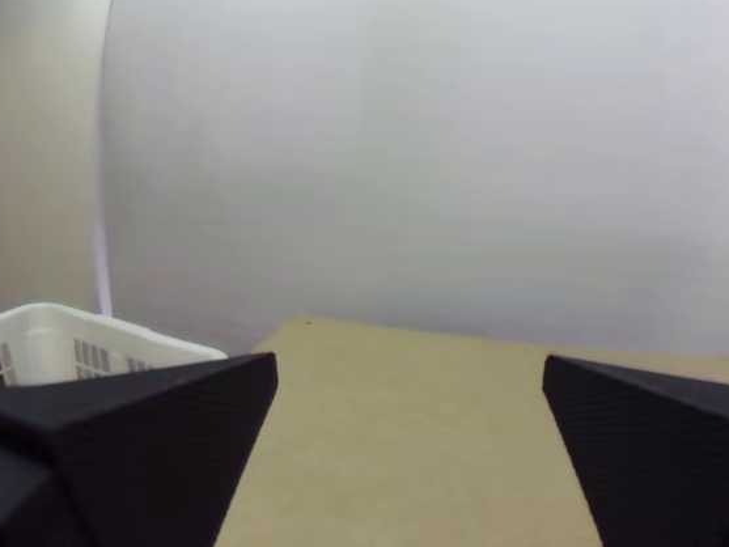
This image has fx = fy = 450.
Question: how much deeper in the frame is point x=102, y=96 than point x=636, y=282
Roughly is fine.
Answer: about 13 cm

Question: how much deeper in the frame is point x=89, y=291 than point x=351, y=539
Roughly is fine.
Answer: about 54 cm

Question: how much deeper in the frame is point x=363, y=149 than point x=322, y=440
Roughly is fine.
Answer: about 27 cm

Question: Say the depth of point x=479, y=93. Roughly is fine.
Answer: about 55 cm

